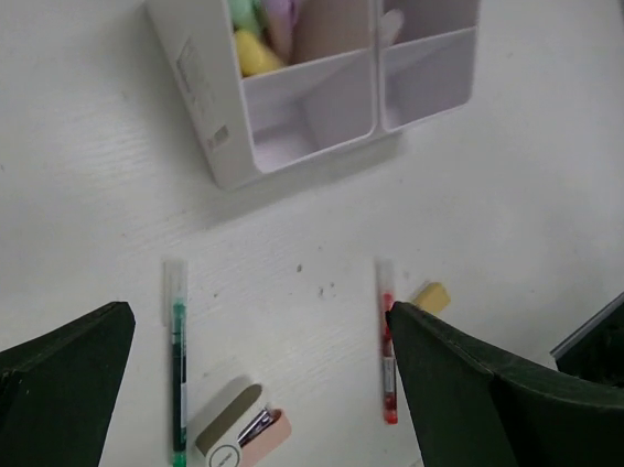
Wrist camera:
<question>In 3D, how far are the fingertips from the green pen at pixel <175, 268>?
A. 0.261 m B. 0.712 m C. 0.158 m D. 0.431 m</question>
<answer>C</answer>
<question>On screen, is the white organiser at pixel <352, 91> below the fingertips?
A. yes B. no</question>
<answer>B</answer>
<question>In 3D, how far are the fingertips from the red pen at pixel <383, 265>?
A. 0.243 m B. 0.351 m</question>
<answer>A</answer>
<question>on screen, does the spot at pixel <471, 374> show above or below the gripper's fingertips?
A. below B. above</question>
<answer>A</answer>
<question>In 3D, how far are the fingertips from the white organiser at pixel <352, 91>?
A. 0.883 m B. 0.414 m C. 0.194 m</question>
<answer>C</answer>
